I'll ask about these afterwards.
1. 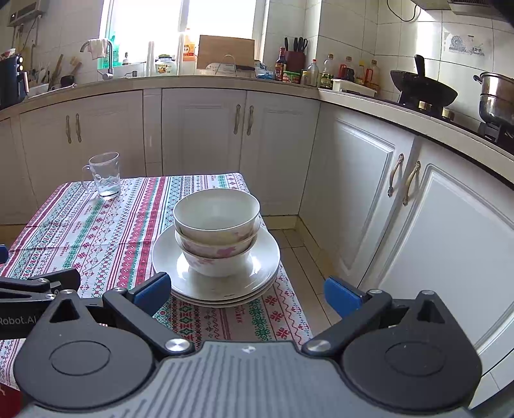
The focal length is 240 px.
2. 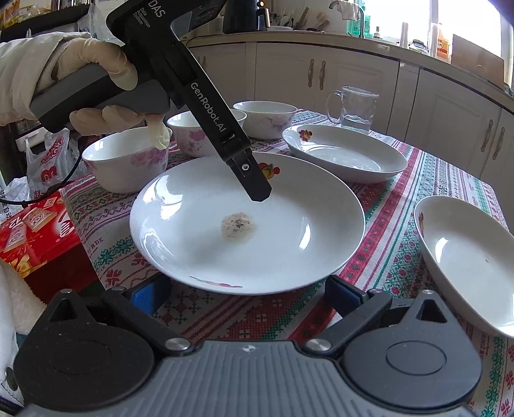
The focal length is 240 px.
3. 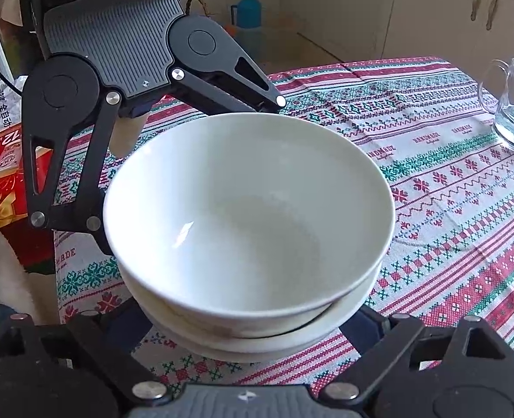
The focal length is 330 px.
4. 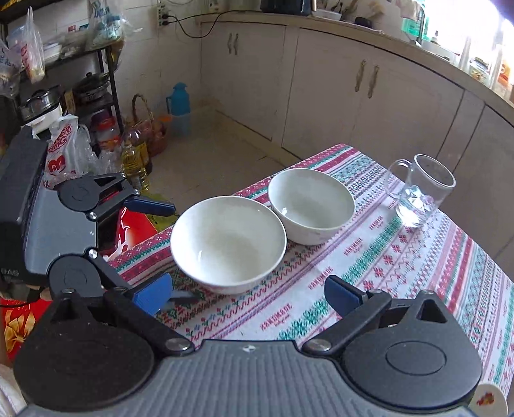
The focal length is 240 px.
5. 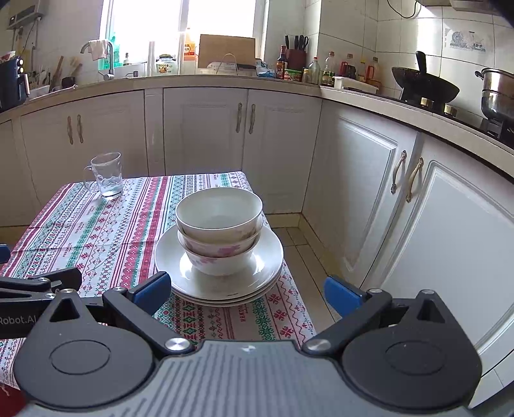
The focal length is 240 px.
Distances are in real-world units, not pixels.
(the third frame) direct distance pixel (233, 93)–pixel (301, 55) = 1.635 m
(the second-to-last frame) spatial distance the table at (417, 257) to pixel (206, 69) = 1.711 m
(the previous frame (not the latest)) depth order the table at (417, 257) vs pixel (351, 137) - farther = Pixel (351, 137)
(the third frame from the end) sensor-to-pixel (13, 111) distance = 0.600 m
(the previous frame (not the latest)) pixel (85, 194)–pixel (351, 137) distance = 1.012 m
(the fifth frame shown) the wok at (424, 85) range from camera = 0.585 m
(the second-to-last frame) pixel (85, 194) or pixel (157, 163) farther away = Pixel (157, 163)
